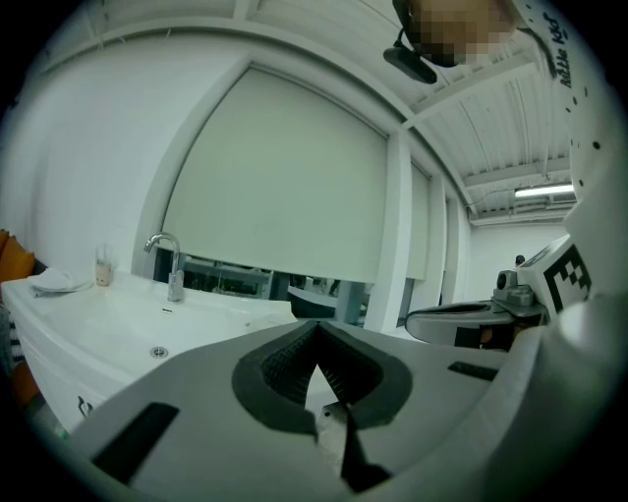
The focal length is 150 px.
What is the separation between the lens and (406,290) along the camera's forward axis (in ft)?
5.783

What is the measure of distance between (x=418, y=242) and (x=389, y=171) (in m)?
0.894

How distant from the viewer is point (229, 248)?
0.739 metres

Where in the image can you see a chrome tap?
[174, 263]

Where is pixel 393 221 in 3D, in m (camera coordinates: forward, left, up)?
(1.174, -0.682, 0.253)

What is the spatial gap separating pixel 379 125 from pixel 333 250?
1.461m

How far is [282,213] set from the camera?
2.828ft

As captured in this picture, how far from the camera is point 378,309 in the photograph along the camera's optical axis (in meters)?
1.123

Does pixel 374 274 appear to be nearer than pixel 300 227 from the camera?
No

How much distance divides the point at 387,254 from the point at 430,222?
1205 millimetres

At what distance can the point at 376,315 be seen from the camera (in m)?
1.124

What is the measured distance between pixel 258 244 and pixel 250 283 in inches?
26.31

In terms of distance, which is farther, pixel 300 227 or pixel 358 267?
pixel 358 267

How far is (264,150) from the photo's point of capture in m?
0.801

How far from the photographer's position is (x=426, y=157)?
57.10 inches

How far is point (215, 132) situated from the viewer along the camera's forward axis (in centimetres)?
66.2

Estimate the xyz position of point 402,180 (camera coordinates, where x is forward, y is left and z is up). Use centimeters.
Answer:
(117.6, -81.4, 65.4)

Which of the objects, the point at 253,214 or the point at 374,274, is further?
the point at 374,274
